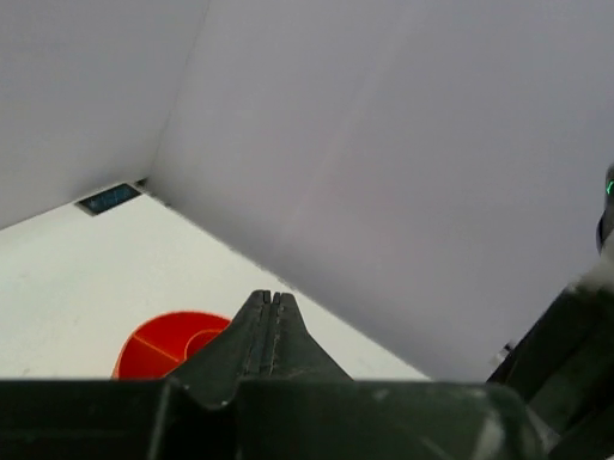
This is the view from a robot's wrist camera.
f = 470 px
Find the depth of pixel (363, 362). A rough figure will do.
The depth is 61 cm.
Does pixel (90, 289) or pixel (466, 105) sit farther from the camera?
The more distant is pixel (466, 105).
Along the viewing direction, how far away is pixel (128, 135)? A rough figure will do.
I'd estimate 64 cm.
